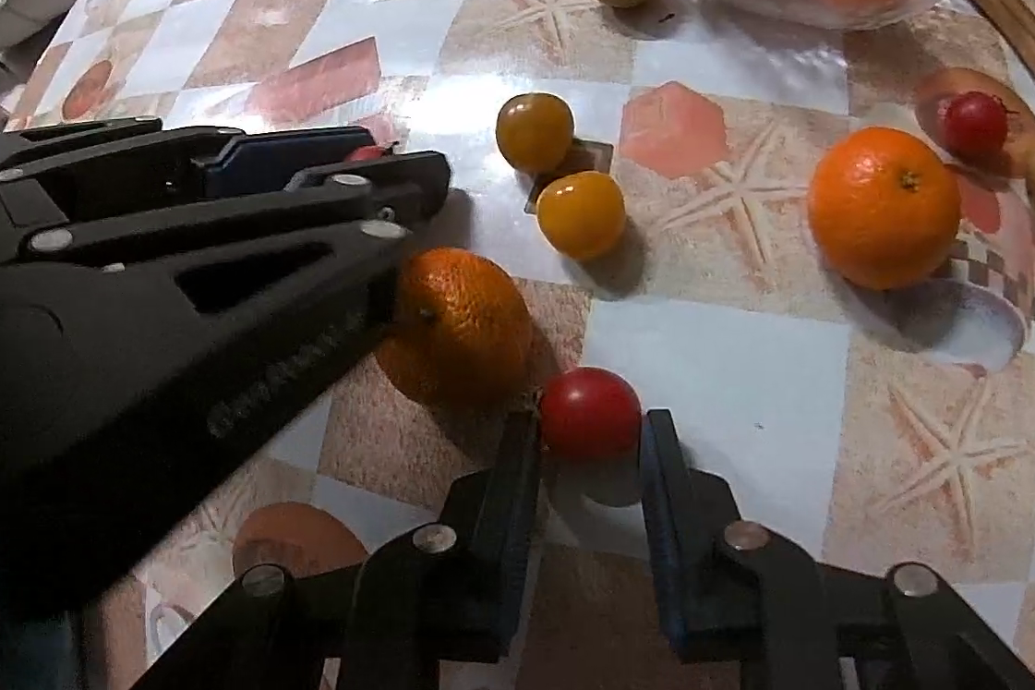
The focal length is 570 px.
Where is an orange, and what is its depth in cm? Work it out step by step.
Location: (462, 336)
Edges: (438, 410), (488, 259)
Apparent size = sqrt((488 - 438)^2 + (410 - 259)^2) = 159 px
Real size ≈ 3.5 cm
Distance from the camera = focal length * real size / apparent size = 570 * 3.5 / 159 = 12.5 cm
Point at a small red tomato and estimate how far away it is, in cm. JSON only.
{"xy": [974, 121], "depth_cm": 12.9}
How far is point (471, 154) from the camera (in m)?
0.160
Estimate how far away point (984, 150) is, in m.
0.131
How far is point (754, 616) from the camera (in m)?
0.065
